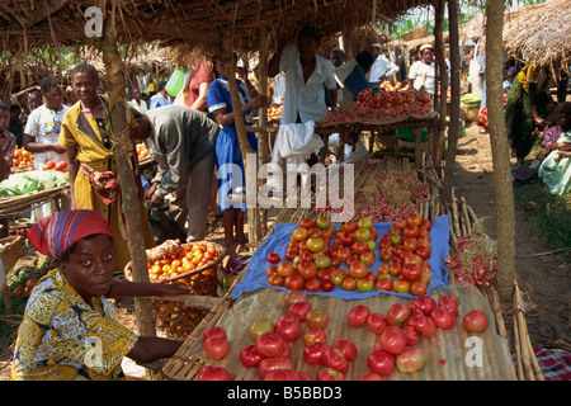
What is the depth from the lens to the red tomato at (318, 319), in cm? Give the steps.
Opposite edges: (305, 319), (329, 319)
True size across the view: about 12.6 cm
Size in pixels = 329 - 305 = 24 px
Focal length: about 420 px
Depth = focal length * true size / size in pixels = 420 * 12.6 / 24 = 220.5 cm
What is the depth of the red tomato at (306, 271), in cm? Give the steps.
Opposite edges: (296, 270), (317, 270)
True size across the view: about 13.1 cm
Size in pixels = 317 - 296 = 21 px
Depth = focal length * true size / size in pixels = 420 * 13.1 / 21 = 262.0 cm
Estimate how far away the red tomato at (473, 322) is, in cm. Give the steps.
Opposite edges: (462, 321), (488, 321)
True size across the view: about 12.6 cm
Size in pixels = 488 - 462 = 26 px
Depth = focal length * true size / size in pixels = 420 * 12.6 / 26 = 203.5 cm
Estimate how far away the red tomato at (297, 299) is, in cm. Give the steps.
Opposite edges: (284, 300), (307, 295)
True size across the view: about 13.7 cm
Size in pixels = sqrt((307 - 284)^2 + (300 - 295)^2) = 24 px
Depth = focal length * true size / size in pixels = 420 * 13.7 / 24 = 239.8 cm
